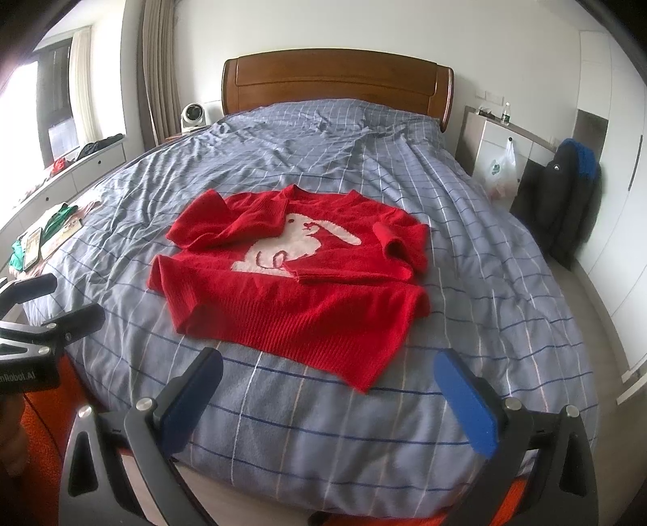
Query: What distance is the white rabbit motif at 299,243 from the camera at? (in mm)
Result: 358 mm
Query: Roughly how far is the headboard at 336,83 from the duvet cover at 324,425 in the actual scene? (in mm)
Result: 1896 mm
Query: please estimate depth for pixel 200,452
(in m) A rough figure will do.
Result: 0.18 m
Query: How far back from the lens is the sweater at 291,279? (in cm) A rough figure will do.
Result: 27 cm
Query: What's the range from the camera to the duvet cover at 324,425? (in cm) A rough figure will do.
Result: 19 cm
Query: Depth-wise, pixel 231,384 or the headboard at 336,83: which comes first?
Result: Pixel 231,384
